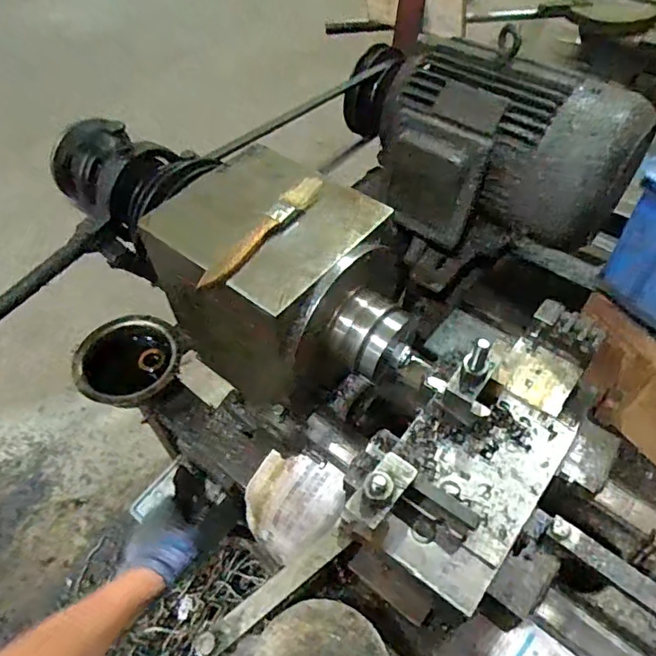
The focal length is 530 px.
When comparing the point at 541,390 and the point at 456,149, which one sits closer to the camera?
the point at 541,390

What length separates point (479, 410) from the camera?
1.399 feet

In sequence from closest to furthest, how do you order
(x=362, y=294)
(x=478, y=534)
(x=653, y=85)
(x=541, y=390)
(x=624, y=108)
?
(x=478, y=534) < (x=362, y=294) < (x=541, y=390) < (x=624, y=108) < (x=653, y=85)

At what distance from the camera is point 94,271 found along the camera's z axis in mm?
1457

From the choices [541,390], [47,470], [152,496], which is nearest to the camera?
[541,390]

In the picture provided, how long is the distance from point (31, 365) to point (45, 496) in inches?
14.00

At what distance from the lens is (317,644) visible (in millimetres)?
371

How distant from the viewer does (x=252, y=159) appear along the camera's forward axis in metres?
0.520

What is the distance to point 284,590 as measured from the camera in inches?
15.43

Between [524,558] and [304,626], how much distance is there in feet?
0.615

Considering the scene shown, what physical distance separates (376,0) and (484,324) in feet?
2.102

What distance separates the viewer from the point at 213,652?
1.206ft

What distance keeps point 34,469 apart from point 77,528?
21.9 cm

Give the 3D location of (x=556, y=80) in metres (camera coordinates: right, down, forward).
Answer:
(0.263, -0.286, 0.606)

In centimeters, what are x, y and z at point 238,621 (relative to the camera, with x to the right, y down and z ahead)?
(-6.4, 21.2, 37.9)

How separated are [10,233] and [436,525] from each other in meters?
1.116

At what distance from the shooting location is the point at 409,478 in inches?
14.90

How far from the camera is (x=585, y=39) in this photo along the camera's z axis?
111.8 centimetres

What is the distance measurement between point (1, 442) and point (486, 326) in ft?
4.327

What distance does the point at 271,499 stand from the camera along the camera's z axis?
610mm

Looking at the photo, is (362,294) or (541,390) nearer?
(362,294)

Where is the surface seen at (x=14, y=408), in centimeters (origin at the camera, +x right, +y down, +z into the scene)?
(-87.0, 22.3, 145.9)

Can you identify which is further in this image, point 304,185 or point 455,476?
point 304,185
